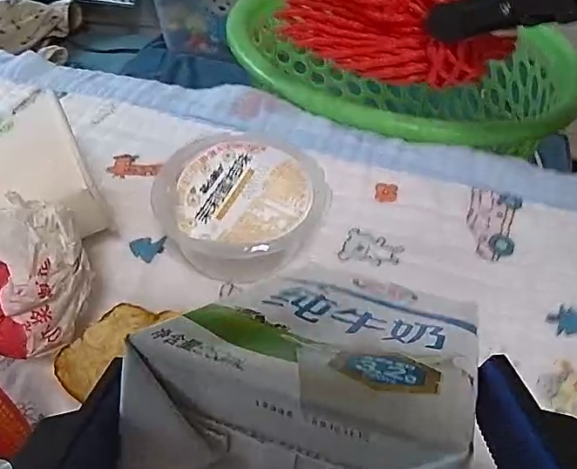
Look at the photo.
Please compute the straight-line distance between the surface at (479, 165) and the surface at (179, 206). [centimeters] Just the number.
16.0

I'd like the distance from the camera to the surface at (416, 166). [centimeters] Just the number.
27.2

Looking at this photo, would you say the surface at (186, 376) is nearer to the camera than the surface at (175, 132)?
yep

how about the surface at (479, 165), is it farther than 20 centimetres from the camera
yep

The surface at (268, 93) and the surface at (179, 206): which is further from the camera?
surface at (268, 93)

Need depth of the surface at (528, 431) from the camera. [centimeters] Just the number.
8.2

